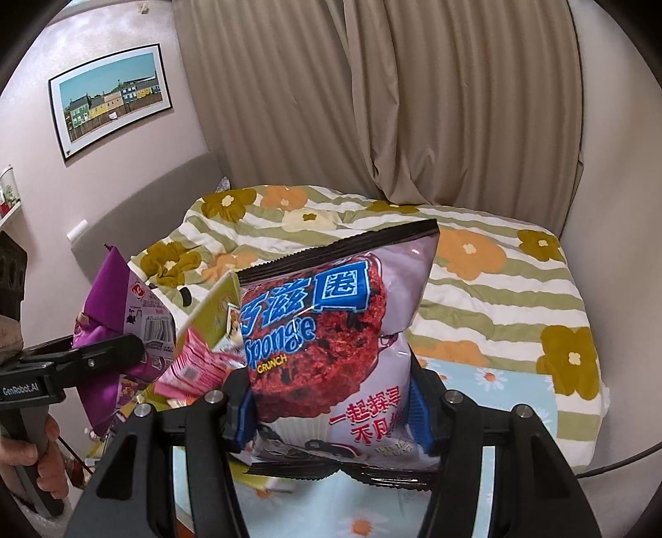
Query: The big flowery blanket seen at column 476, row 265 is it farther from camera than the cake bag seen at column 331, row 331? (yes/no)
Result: Yes.
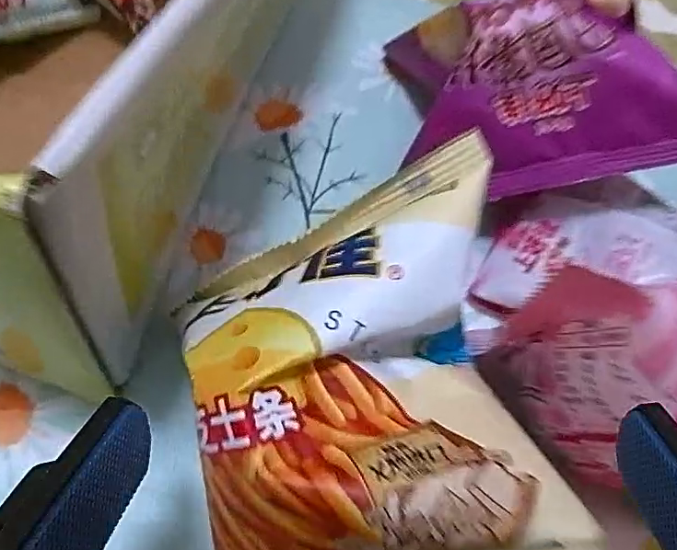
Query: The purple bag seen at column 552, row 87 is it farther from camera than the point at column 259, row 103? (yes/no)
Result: No.
